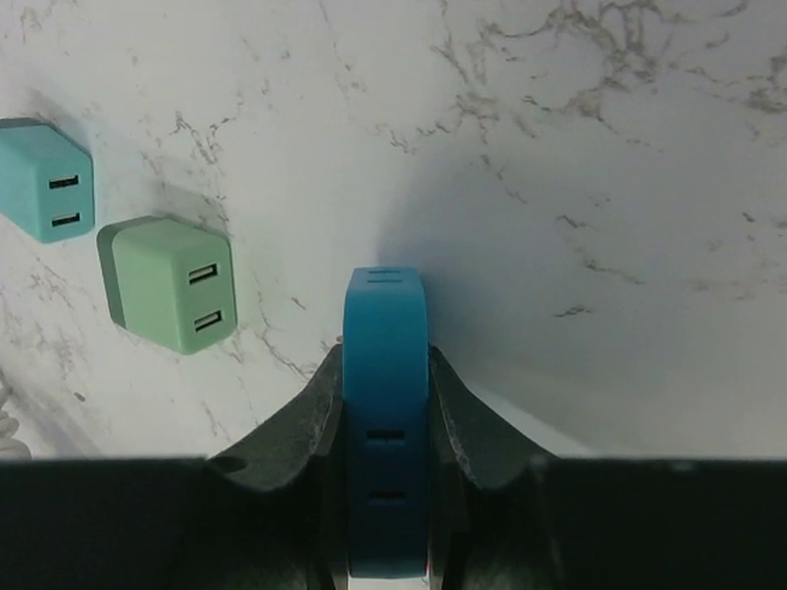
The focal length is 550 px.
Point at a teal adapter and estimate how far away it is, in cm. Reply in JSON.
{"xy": [35, 179], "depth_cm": 21.9}
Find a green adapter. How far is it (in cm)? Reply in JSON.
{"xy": [168, 284], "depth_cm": 18.0}
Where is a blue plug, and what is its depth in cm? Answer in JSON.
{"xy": [386, 350], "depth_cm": 10.9}
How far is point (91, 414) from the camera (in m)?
0.324
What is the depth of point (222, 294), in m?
0.197
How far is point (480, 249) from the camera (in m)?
0.138
